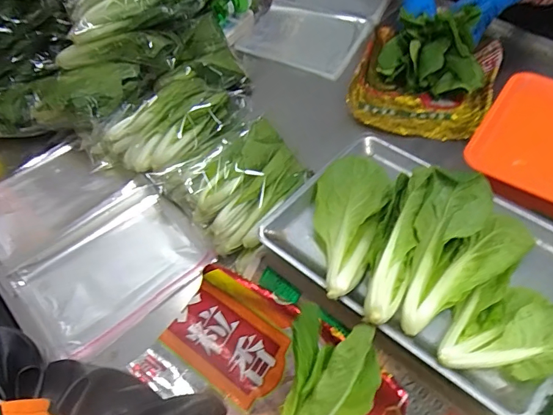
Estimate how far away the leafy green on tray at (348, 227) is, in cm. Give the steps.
Endpoints: (362, 156), (330, 298)
Real size ≈ 18.0 cm
Size in the image = √((362 - 330)² + (298 - 156)²) = 146 px
Focal length ≈ 440 px
Distance from the camera = focal length · real size / size in the image = 440 · 18.0 / 146 = 54.2 cm
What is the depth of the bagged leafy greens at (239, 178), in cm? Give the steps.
Endpoints: (192, 219), (288, 146)
Real size ≈ 18.4 cm
Size in the image = √((288 - 192)² + (219 - 146)²) = 121 px
Distance from the camera = focal length · real size / size in the image = 440 · 18.4 / 121 = 66.9 cm
